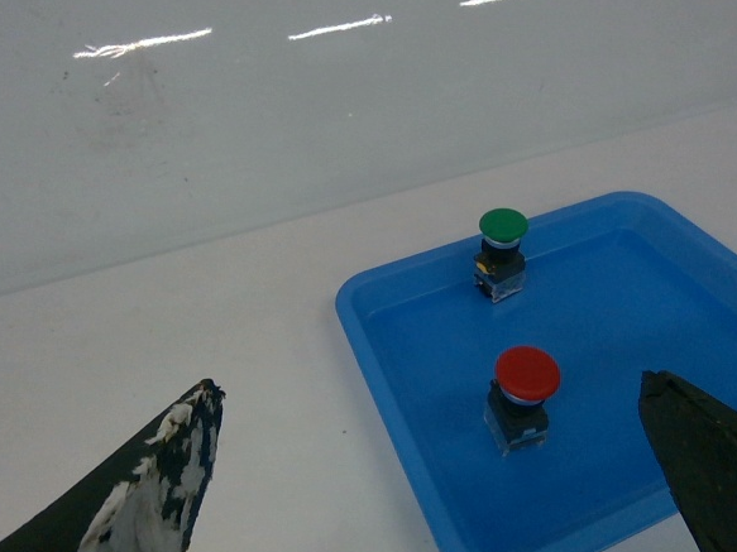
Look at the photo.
Question: Tell me which of the spot at pixel column 22, row 241 and the spot at pixel column 187, row 414 sits nearer to the lens.
Answer: The spot at pixel column 187, row 414

Question: What distance separates the spot at pixel column 718, row 387 from the camera in inches?
Answer: 13.9 inches

Question: depth of the spot at pixel column 537, row 231
Report lengths in inches.
Answer: 18.1 inches

Question: Taking depth into account, what's the distance between the spot at pixel column 511, row 423 and the spot at pixel column 395, row 140 in inches?
Answer: 14.4 inches

Question: I need to know which is nearer the camera, the spot at pixel column 172, row 289 or the spot at pixel column 395, row 140.
Answer: The spot at pixel column 172, row 289

Question: Determine the distance from the spot at pixel column 187, row 414 to the spot at pixel column 718, row 387. Report lengths in inches.
Answer: 15.5 inches

Question: Estimate the real-world distance between the spot at pixel column 172, row 289 and the spot at pixel column 537, row 231. Report lengths in inches.
Answer: 13.8 inches

